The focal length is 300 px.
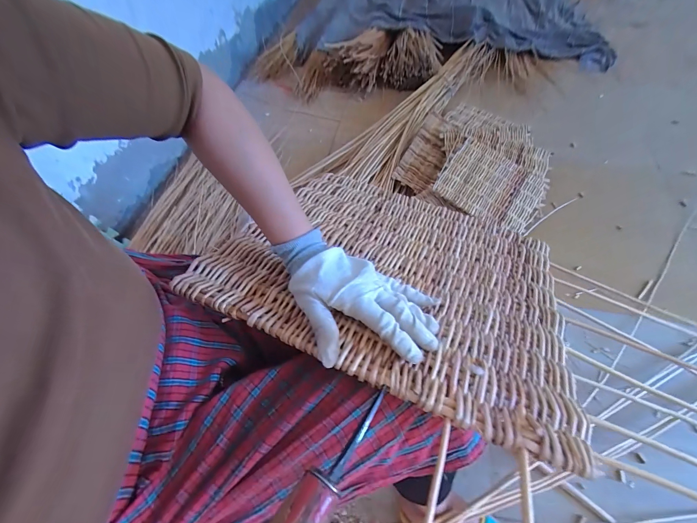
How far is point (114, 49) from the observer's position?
0.773ft

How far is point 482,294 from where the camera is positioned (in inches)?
16.24

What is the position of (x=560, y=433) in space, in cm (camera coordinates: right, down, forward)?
(18.7, 15.2, 26.6)

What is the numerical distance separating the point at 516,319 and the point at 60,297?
1.445 ft

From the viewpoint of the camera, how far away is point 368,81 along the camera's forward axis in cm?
134.9

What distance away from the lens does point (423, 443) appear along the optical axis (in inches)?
12.03

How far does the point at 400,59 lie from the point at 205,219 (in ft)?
3.471

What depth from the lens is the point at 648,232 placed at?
2.945 ft

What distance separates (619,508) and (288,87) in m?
1.777

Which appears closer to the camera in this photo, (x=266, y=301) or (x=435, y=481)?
(x=435, y=481)

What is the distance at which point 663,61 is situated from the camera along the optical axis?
51.29 inches

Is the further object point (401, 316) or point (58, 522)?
point (401, 316)

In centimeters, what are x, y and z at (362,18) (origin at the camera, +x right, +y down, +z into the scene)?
(8.1, -138.6, 171.8)

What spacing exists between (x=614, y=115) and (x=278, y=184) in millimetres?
1503

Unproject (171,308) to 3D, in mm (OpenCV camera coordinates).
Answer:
(-212, 56, 362)

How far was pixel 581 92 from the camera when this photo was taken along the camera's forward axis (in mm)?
1303

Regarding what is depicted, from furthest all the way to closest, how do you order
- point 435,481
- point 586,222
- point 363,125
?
point 363,125 → point 586,222 → point 435,481

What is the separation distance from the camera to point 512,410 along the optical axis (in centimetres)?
27.9

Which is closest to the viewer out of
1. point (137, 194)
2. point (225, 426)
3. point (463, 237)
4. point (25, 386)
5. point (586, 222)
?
point (25, 386)

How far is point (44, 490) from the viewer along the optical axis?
0.545ft

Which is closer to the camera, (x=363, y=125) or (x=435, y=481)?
(x=435, y=481)

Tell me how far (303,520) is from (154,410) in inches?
8.00

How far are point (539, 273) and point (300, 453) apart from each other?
1.409ft
